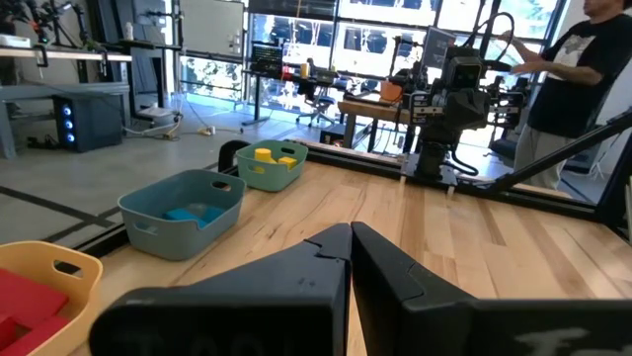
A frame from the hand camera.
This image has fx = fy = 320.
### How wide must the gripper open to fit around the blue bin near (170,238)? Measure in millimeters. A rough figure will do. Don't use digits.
one hundred fifty-seven millimetres

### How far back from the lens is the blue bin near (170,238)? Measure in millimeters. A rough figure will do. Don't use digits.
three hundred fifty-three millimetres

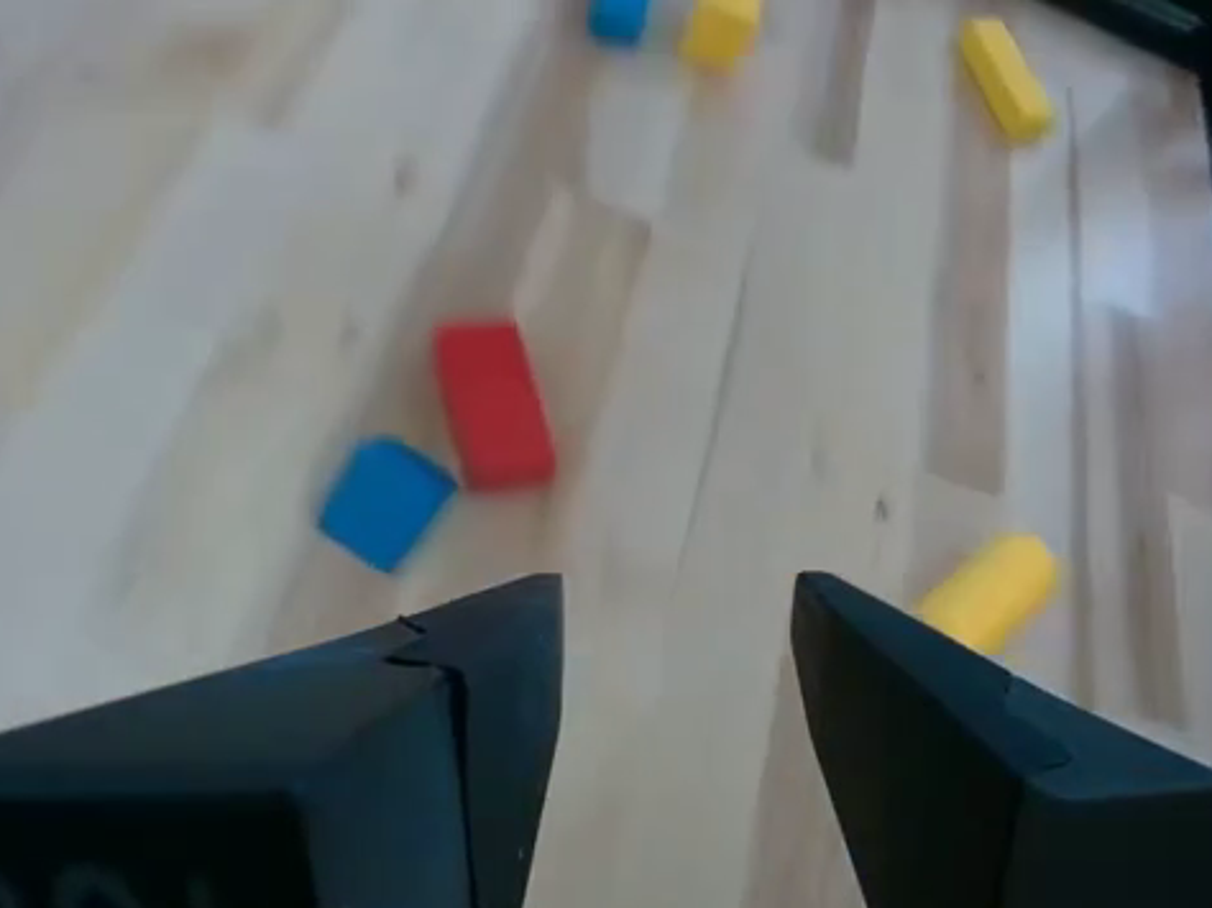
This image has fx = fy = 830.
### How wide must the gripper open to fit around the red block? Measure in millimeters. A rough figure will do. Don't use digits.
thirty-three millimetres

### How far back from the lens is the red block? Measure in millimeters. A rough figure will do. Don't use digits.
two hundred ninety-four millimetres

